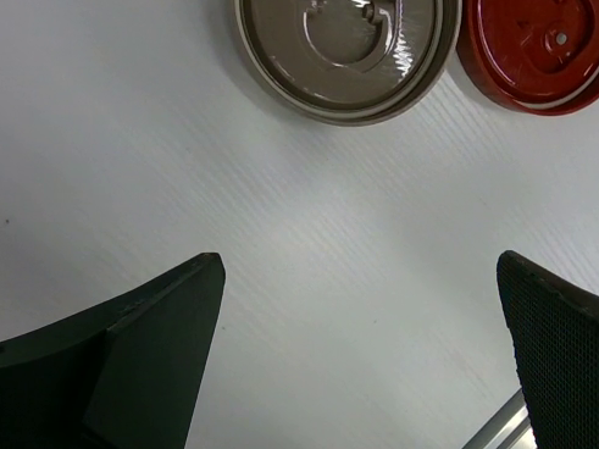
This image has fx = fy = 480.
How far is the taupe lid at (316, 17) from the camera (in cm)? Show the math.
Physical size ~ 11.1 cm
Edges: (238, 17), (459, 17)
Size in pixels = 459 - 238 = 221 px
Depth = focal length * physical size / size in pixels = 480 * 11.1 / 221 = 24.1 cm
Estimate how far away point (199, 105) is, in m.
0.230
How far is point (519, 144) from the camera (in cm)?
29.1
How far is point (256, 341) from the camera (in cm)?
26.5
